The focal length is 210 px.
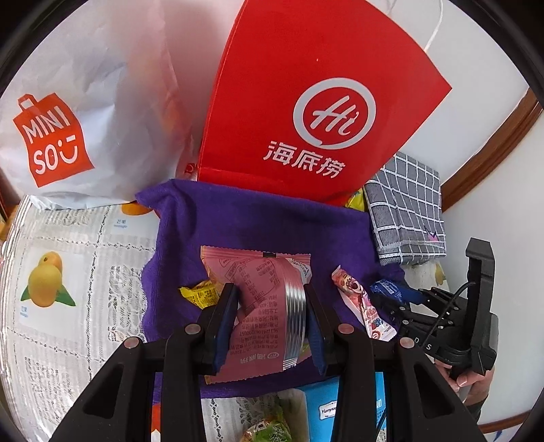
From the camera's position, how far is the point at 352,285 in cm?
24.5

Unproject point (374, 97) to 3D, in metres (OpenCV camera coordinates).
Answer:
(0.098, -0.129, 0.145)

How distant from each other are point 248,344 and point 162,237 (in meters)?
0.134

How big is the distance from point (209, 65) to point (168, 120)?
0.108 m

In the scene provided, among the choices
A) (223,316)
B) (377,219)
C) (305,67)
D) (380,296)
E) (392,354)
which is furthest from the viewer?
(377,219)

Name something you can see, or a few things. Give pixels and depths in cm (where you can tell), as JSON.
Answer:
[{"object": "white minisou shopping bag", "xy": [85, 102]}, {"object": "crinkly pink foil snack packet", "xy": [262, 306]}, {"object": "purple fleece cloth", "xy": [238, 221], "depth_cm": 24.6}]

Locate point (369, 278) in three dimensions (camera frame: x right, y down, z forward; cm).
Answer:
(14.8, 6.3, 28.2)

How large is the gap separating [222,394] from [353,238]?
270 mm

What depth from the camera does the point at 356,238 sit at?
303mm

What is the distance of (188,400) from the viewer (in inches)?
1.60

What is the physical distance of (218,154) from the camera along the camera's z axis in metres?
0.201

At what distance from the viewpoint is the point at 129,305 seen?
16.0 cm

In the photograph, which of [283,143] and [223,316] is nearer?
[223,316]

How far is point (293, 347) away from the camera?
9.4cm

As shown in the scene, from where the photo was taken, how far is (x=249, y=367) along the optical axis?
0.293 feet

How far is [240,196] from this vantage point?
235 millimetres

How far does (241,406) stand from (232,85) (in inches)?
11.22

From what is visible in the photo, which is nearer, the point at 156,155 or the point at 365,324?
the point at 156,155
